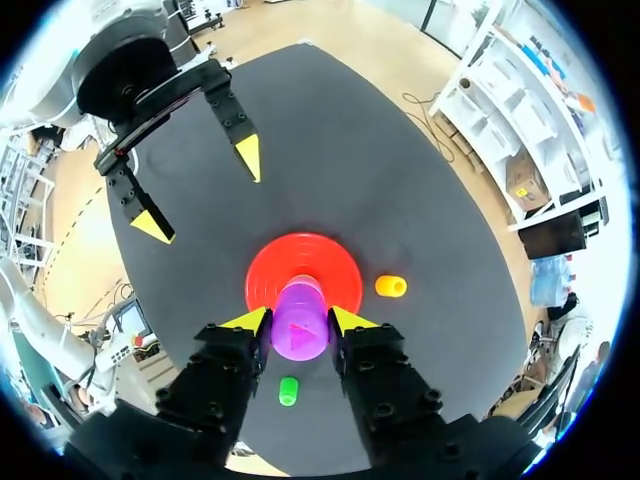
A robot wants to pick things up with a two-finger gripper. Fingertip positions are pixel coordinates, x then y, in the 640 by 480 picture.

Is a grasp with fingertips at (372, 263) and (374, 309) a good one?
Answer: No

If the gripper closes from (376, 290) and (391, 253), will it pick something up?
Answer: No

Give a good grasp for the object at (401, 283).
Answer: [[385, 302], [392, 269]]

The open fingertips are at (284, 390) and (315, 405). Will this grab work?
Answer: No

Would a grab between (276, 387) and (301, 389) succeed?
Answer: Yes

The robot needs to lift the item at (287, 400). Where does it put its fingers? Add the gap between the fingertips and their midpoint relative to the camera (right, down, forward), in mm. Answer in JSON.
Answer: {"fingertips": [[274, 386], [303, 391]], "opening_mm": 45, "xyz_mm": [-28, 233, 254]}

